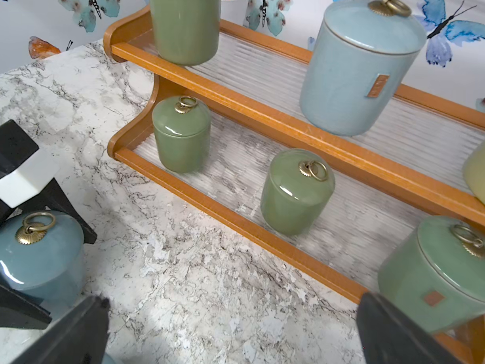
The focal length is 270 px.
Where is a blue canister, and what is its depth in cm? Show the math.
Position in the image: (371, 39)
Edge pixels: (317, 38), (397, 87)
Size in the image = sqrt((397 - 317)^2 + (87 - 38)^2) = 94 px
Physical size: about 7.3 cm
Depth = focal length * physical size / size in the image = 270 * 7.3 / 94 = 21.0 cm
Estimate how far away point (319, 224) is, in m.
0.36
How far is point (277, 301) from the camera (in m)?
0.30
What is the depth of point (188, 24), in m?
0.26
